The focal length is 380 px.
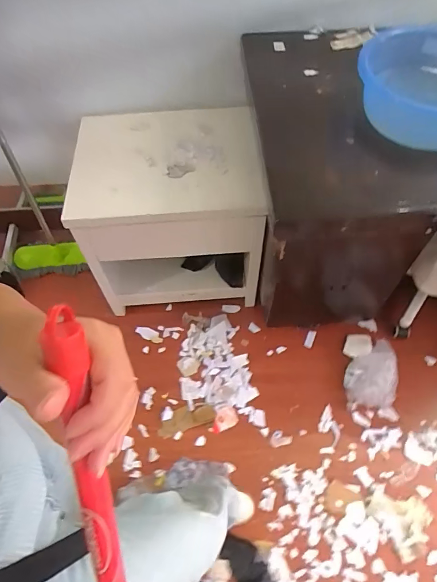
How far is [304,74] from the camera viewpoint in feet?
3.123

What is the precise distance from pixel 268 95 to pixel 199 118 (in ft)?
0.721

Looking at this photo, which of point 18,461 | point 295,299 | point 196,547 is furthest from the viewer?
point 295,299

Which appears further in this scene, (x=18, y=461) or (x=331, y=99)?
(x=331, y=99)

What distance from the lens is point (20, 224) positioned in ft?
5.143

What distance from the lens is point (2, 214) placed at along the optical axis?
5.125ft

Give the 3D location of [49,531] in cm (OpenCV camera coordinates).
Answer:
(-20.7, 29.5, 46.5)

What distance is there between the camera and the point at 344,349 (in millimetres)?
1362

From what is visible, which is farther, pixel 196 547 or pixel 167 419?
pixel 167 419

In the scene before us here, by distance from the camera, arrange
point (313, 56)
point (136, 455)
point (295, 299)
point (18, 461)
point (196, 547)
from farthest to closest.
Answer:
1. point (295, 299)
2. point (136, 455)
3. point (313, 56)
4. point (196, 547)
5. point (18, 461)

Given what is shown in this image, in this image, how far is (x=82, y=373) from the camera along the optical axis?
0.689 feet

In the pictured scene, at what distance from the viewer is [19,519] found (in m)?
0.383

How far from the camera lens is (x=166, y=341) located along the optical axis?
140.6 centimetres

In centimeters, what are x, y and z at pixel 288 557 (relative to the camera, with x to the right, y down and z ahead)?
(19.2, 73.4, 104.5)

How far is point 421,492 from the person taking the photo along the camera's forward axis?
1.126 meters

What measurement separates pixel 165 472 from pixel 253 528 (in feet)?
0.984

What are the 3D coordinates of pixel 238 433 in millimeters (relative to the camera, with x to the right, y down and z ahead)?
(66, 464, 1230)

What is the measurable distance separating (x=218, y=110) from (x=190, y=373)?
87.7 cm

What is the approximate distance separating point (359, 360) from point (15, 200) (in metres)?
1.459

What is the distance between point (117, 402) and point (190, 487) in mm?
1048

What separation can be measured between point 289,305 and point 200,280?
1.106 feet

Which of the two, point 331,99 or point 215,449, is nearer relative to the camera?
point 331,99

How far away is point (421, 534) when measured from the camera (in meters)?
1.069
